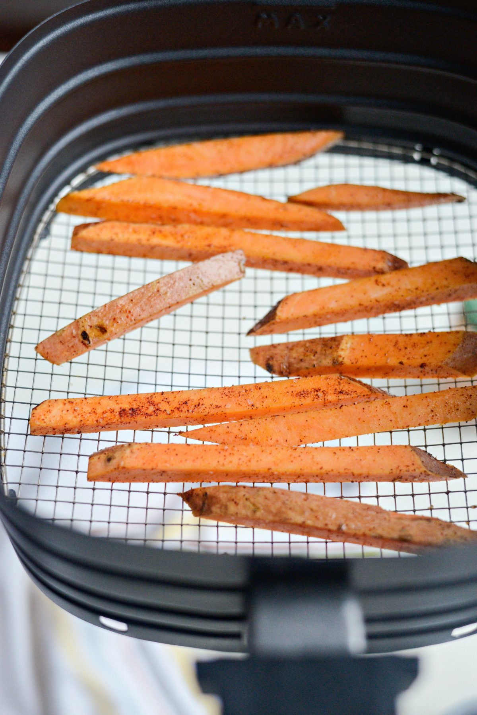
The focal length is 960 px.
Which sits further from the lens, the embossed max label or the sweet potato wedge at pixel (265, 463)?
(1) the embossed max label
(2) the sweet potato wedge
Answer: (1)
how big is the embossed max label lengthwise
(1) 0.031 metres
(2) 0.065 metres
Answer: (1)
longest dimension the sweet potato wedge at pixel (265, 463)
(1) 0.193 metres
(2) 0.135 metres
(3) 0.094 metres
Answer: (2)
